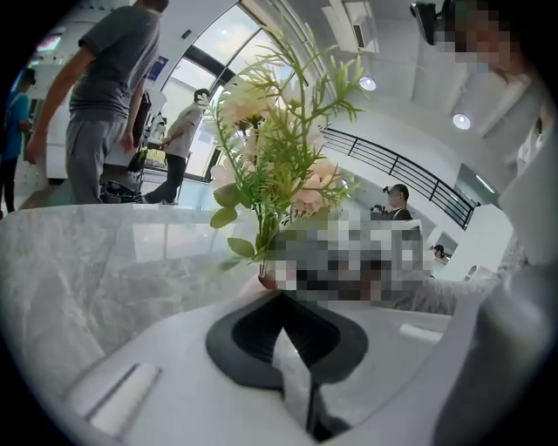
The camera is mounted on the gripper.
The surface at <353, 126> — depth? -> 144.8 in
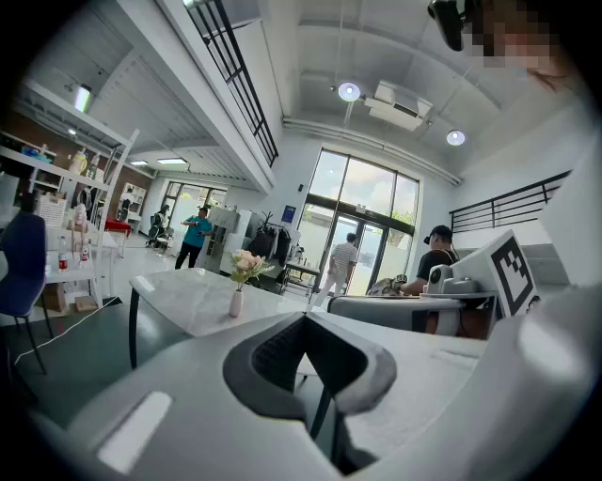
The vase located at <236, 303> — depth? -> 22.9 in
